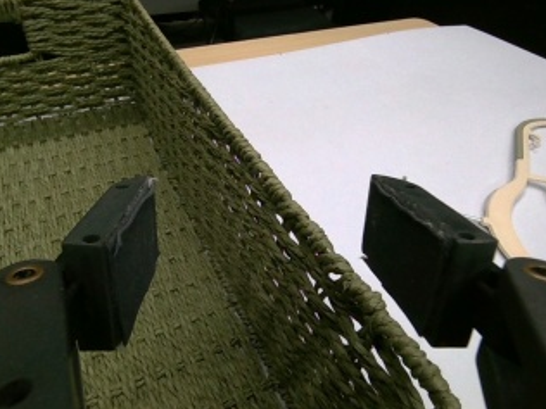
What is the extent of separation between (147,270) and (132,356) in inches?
5.58

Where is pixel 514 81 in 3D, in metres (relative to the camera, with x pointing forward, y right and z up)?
(0.548, 0.331, 0.170)

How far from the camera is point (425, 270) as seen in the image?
3.28 inches

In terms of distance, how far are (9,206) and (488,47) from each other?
711 millimetres

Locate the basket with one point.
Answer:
[2, 204]

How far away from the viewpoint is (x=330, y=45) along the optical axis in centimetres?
56.7

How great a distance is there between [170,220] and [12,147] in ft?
0.563

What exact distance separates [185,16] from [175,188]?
1729 millimetres

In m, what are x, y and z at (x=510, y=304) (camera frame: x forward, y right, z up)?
(0.069, 0.041, -0.017)

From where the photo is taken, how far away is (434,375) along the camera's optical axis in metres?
0.091

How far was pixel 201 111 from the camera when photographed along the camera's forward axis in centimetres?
20.5

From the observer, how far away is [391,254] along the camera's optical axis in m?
0.096

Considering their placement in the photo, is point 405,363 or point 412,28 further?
point 412,28

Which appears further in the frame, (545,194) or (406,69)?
(406,69)

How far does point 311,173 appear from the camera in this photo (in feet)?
1.143

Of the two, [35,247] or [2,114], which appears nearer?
[35,247]

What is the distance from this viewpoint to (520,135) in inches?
17.14

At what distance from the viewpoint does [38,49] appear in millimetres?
307
